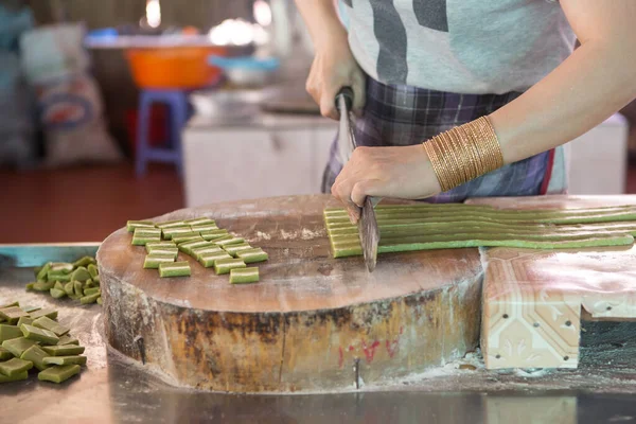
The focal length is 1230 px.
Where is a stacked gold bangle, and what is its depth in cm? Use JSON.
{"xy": [464, 153], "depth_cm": 162.8}
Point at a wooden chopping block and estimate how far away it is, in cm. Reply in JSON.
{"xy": [292, 307], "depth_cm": 150.1}
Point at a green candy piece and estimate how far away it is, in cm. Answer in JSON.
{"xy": [65, 359], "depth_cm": 158.0}
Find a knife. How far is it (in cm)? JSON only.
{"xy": [370, 201], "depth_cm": 163.1}
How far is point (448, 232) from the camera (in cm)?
171.6
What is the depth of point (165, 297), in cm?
153.7
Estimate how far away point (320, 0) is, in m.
2.138
